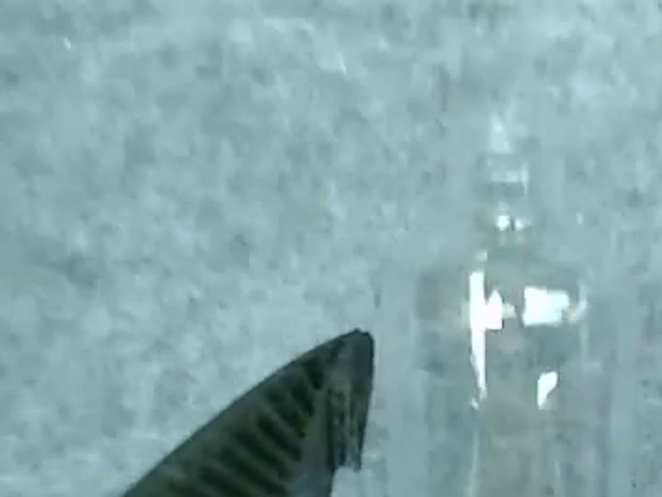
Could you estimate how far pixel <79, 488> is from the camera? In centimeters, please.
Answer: around 17.6 centimeters
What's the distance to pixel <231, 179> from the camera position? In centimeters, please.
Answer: around 15.1 centimeters
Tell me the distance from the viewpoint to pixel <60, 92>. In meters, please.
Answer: around 0.149 meters
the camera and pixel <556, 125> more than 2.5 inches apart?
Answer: yep
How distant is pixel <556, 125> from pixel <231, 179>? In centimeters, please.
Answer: around 5.8 centimeters
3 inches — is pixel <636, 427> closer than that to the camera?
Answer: nope
